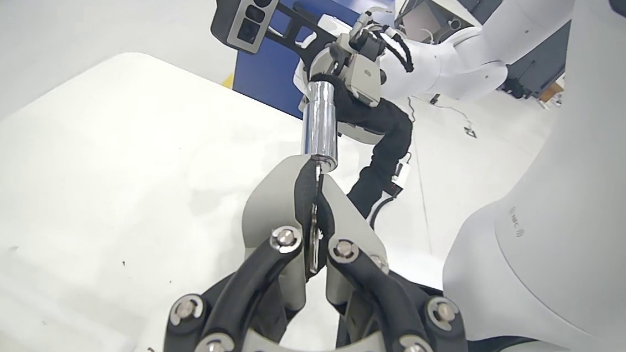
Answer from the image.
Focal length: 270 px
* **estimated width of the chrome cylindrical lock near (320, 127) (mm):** 19
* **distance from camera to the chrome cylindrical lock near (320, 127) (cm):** 14.2
